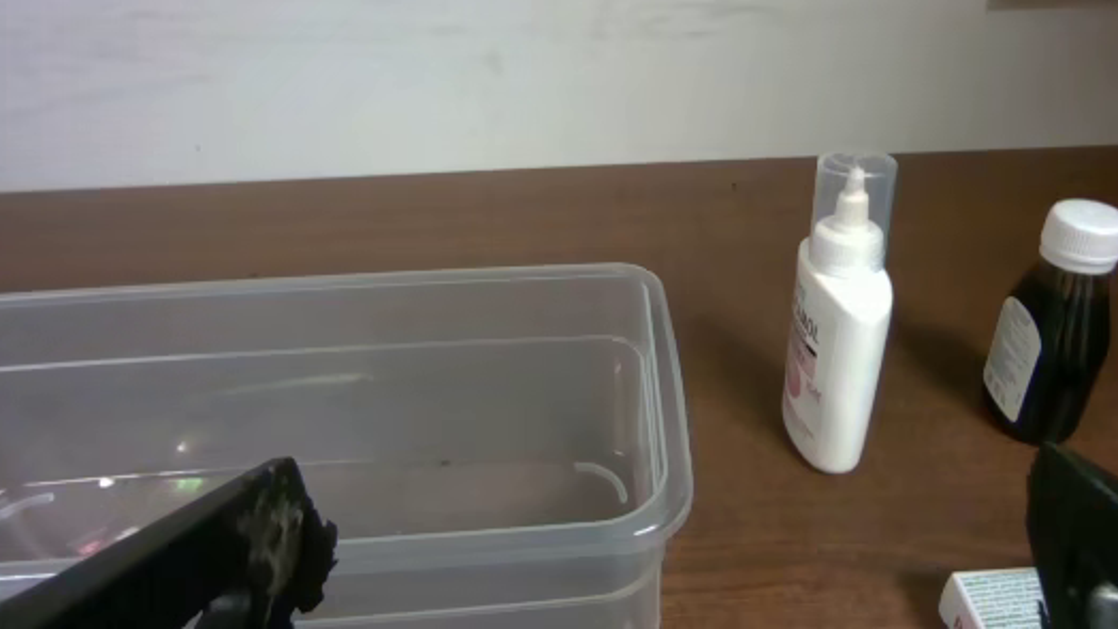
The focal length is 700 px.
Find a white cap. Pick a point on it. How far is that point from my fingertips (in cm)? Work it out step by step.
Where the fingertips would meet: at (638, 496), depth ≈ 9.5 cm
White cap: at (1084, 235), depth ≈ 28.0 cm
Forward = object depth - fingertip depth = 28.0 - 9.5 = 18.5 cm
Right of the fingertips ≈ 18.1 cm
Down from the fingertips ≈ -3.8 cm
Total distance = √(forward² + right² + down²) = √(18.5² + 18.1² + (-3.8)²) = 26.2 cm
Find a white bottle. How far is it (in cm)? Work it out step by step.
Position in the image: (843, 295)
Opposite edges: (794, 307), (888, 318)
Span in pixels = √((888 - 794)² + (318 - 307)²) = 95 px
Physical span ≈ 3.8 cm
Distance from the camera = focal length × physical span / span in pixels = 700 × 3.8 / 95 = 28.0 cm
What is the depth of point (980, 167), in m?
0.603
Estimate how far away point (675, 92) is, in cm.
59.7
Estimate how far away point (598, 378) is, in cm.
30.1
